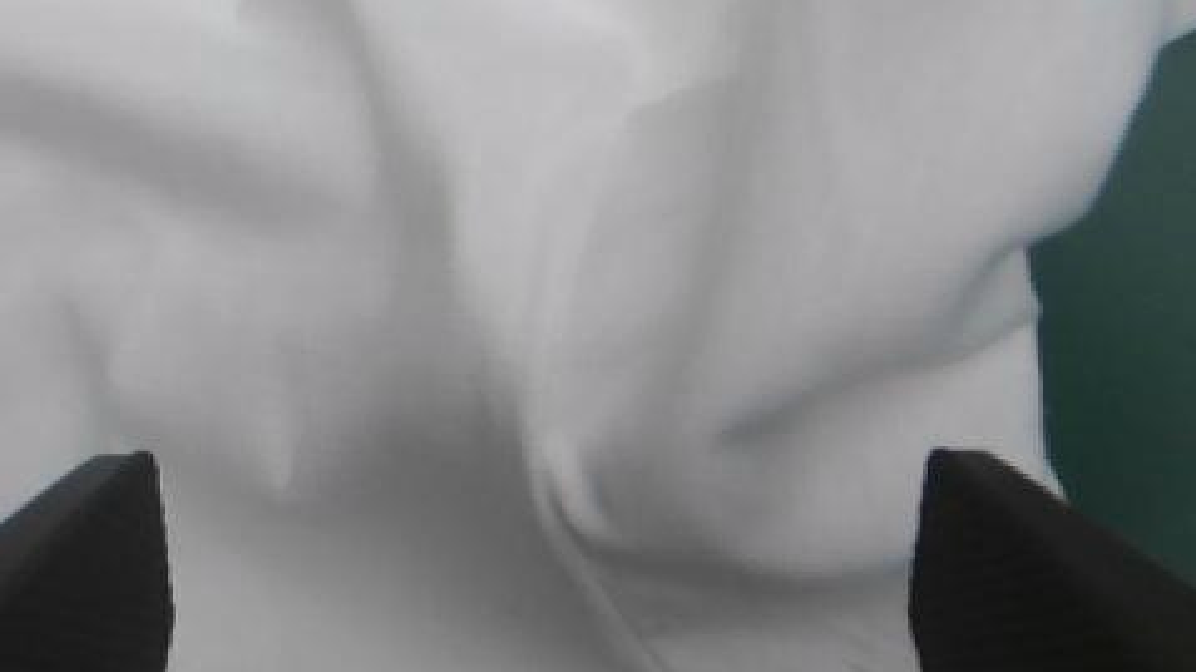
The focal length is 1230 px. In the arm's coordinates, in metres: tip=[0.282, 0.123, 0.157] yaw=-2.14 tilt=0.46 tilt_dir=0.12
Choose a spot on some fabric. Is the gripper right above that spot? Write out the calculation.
Fabric: at (502, 121)
Where the gripper would land: (676, 411)
Gap right in the picture ≈ -0.029 m
Gap up in the picture ≈ 0.045 m
Picture right, in the arm's axes = (cos(yaw), sin(yaw)) = (cos(-2.14), sin(-2.14)) = (-0.539, -0.842)
Picture up, in the arm's axes = (-sin(yaw), cos(yaw)) = (0.842, -0.539)
Move = gap right × picture right + gap up × picture up = -0.029 × (-0.539, -0.842) + 0.045 × (0.842, -0.539) = (0.054, 0.000) m
New position = tip + move = (0.282, 0.123) + (0.054, 0.000) = (0.336, 0.123) m
Distance to move = √(0.054² + 0.000²) = 0.054 m
Lined up (within 0.02 m)? 0.054 ≥ 0.02, so no
